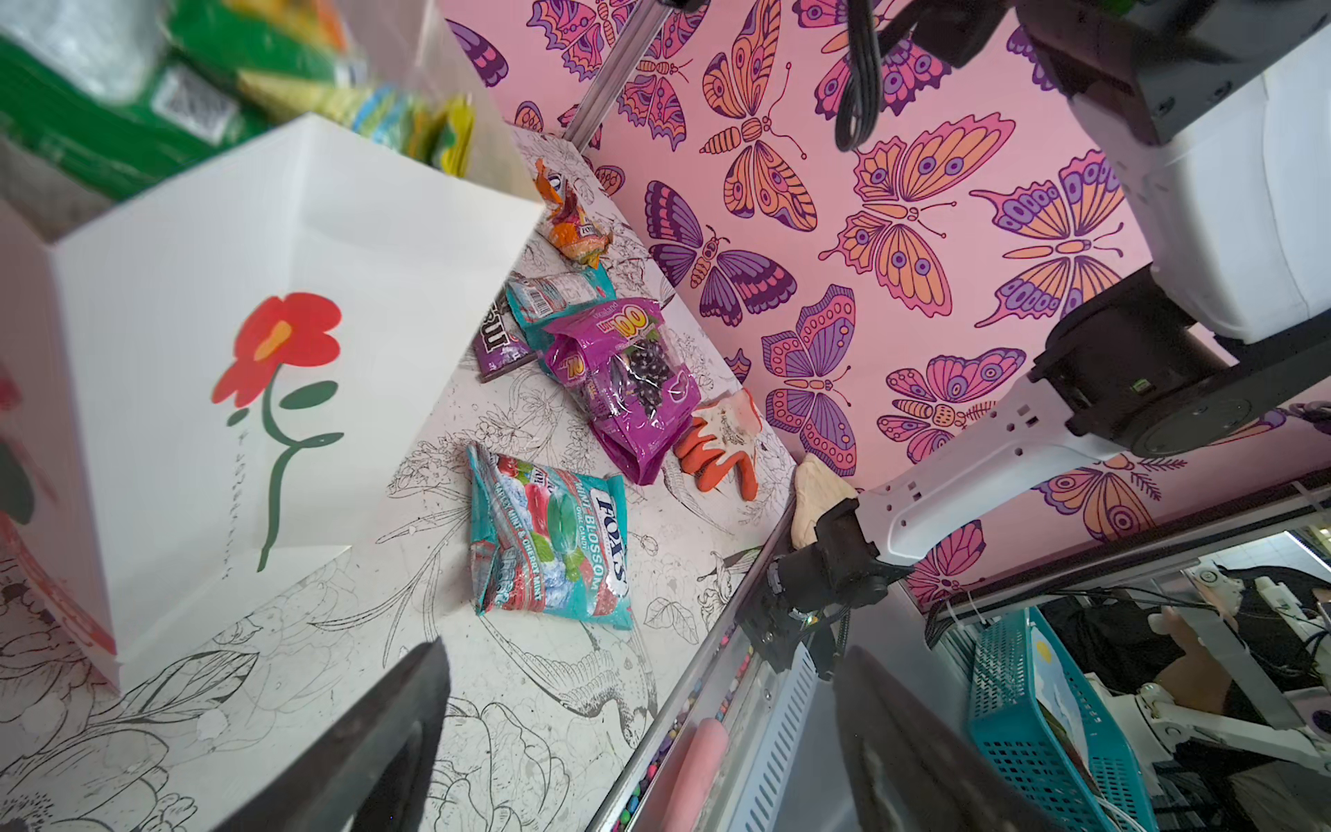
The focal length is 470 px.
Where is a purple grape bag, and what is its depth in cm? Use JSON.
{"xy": [612, 356], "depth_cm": 46.8}
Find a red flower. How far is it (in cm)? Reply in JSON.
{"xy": [284, 333], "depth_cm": 12.8}
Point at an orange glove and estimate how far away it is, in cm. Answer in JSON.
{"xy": [718, 446], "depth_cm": 59.9}
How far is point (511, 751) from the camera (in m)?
0.299
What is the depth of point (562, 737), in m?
0.324
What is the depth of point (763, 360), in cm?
83.8
